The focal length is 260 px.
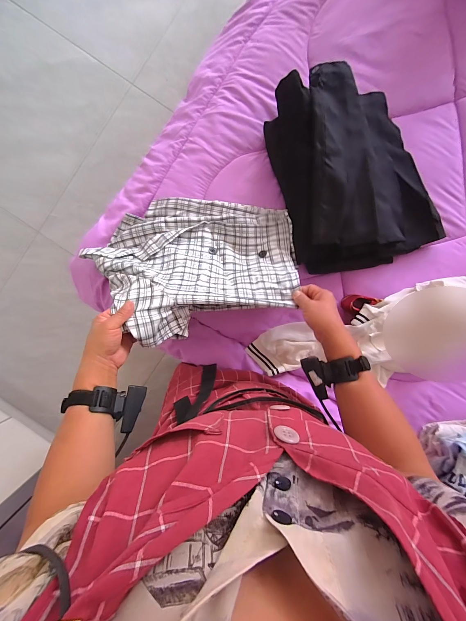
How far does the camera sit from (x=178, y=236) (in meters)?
0.588

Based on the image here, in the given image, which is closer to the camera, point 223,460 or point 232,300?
point 223,460

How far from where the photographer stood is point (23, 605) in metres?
0.141

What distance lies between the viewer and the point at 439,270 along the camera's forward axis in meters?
0.625

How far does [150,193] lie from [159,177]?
0.046 meters

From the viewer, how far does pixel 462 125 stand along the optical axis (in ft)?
2.061

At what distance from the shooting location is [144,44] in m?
1.154

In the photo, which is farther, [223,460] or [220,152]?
[220,152]

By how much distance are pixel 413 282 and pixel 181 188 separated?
60.9 centimetres

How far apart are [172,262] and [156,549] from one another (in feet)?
1.558

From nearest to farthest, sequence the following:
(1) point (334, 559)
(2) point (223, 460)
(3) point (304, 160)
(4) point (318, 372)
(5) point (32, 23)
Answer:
(1) point (334, 559) < (2) point (223, 460) < (4) point (318, 372) < (3) point (304, 160) < (5) point (32, 23)

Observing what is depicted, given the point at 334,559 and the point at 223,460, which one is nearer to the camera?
the point at 334,559

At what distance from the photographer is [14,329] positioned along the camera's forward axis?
3.712 feet

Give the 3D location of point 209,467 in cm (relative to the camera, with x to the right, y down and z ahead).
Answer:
(-1.9, 12.4, 20.3)

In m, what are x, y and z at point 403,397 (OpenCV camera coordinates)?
(0.425, 0.216, 0.642)

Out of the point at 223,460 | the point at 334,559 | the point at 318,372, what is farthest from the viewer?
the point at 318,372

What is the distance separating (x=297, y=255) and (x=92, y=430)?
1.626 feet

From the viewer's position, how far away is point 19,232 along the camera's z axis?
107.3 cm

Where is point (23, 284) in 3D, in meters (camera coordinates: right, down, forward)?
(-0.911, -0.113, 1.121)

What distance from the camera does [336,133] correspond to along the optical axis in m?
0.511

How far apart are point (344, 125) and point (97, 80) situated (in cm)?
119.3

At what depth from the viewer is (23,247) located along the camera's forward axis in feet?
3.579

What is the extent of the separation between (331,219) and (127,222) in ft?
1.537
